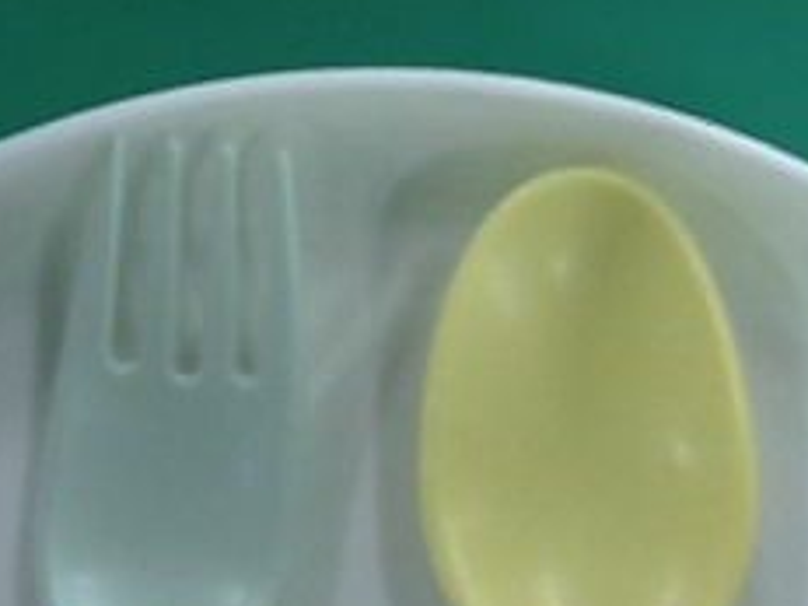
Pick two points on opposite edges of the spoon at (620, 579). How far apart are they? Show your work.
True span ~ 3.0 cm
Edges: (438, 579), (743, 579)
Apparent span = 743 - 438 = 305 px
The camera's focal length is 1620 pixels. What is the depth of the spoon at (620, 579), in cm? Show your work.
Distance from the camera = focal length * true span / apparent span = 1620 * 3.0 / 305 = 15.9 cm
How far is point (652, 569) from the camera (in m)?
0.158
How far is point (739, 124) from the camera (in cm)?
17.4
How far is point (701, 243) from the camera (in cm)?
16.0
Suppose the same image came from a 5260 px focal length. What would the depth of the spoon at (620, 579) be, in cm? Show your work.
Distance from the camera = focal length * true span / apparent span = 5260 * 3.0 / 305 = 51.7 cm
